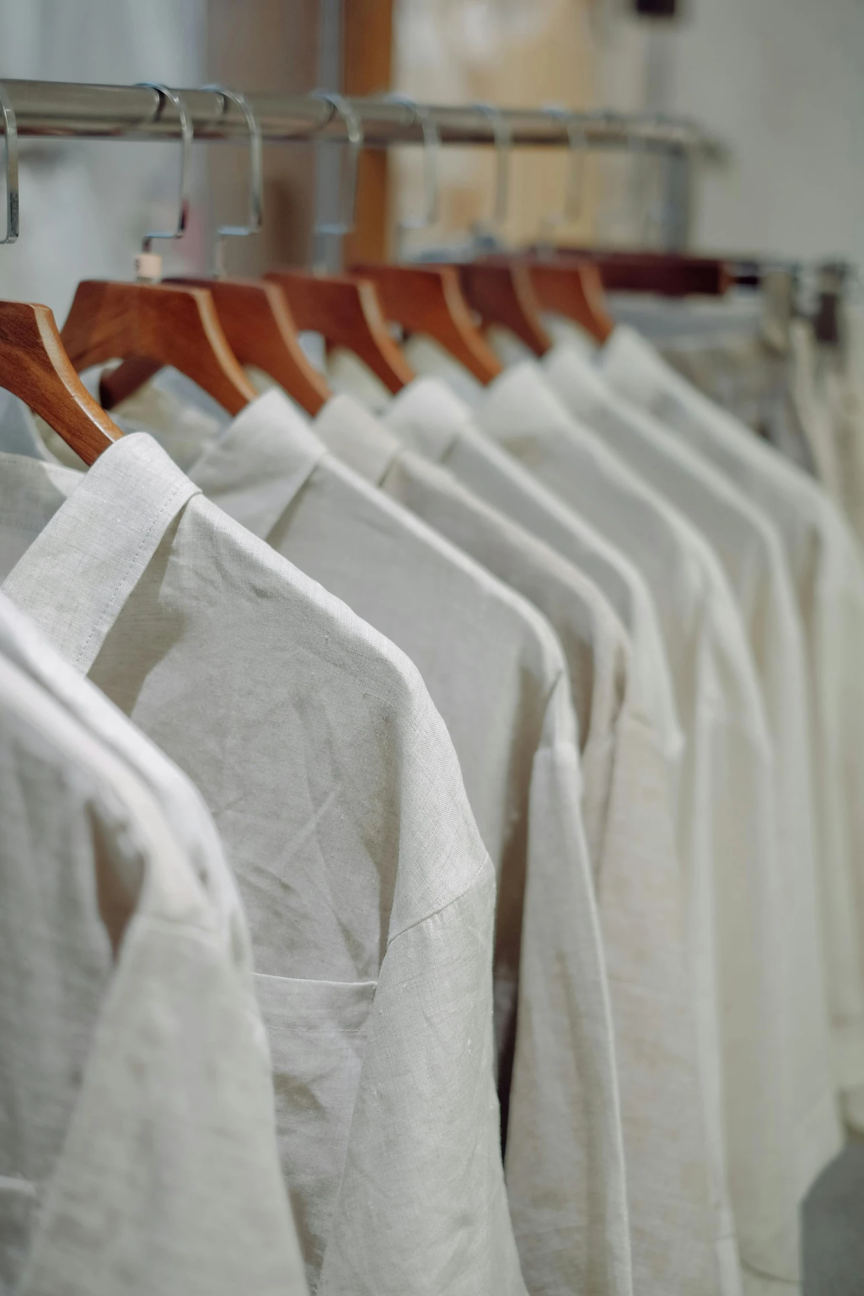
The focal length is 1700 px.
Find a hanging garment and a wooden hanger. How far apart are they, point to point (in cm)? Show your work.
Hanging garment: at (781, 702), depth ≈ 124.1 cm
Wooden hanger: at (247, 342), depth ≈ 114.0 cm
Offset in the image plane ≈ 45.1 cm
Depth offset = 124.1 - 114.0 = 10.1 cm
Distance = √(offset in the image plane² + depth offset²) = √(45.1² + 10.1²) = 46.2 cm
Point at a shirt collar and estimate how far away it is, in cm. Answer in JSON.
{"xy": [259, 463], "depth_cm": 104.5}
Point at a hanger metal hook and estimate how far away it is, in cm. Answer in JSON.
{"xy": [253, 175], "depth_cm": 118.0}
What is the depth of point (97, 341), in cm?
108.2
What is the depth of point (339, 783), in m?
0.917
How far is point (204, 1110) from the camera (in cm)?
76.8
